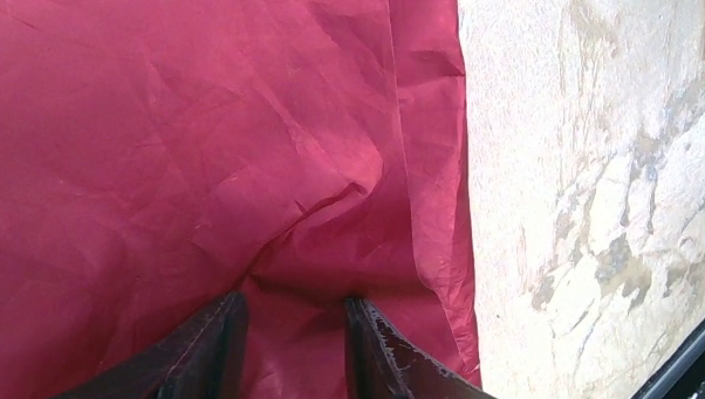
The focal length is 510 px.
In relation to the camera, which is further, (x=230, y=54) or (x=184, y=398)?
(x=230, y=54)

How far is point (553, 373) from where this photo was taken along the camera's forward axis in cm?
23.6

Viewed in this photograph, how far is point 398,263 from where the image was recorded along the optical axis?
0.154m

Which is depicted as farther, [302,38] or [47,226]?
[302,38]

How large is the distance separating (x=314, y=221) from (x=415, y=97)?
0.156 feet

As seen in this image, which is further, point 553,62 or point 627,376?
point 627,376

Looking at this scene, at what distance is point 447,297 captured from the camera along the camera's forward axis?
162 millimetres

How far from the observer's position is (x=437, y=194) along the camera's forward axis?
157 mm

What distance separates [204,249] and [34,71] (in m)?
0.058

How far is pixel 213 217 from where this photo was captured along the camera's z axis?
135mm

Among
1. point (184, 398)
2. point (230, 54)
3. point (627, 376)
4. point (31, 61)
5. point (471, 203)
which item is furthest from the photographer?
point (627, 376)

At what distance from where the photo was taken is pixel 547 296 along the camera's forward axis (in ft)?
0.730

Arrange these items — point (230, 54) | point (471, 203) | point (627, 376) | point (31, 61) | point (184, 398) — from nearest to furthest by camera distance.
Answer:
1. point (184, 398)
2. point (31, 61)
3. point (230, 54)
4. point (471, 203)
5. point (627, 376)

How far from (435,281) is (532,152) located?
0.075 m

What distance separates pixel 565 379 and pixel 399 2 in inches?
7.50

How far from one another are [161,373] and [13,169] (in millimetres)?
64

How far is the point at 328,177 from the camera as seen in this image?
0.145m

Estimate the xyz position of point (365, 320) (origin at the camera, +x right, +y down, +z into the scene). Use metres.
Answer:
(0.003, 0.028, 0.118)

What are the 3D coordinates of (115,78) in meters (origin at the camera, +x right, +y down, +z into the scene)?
(-0.057, -0.029, 0.118)

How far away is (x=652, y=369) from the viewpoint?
0.913ft

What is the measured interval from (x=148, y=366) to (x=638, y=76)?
0.224m

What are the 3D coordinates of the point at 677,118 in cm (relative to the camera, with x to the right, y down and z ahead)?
(14.9, -3.7, 24.3)

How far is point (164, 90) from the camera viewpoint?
0.124m
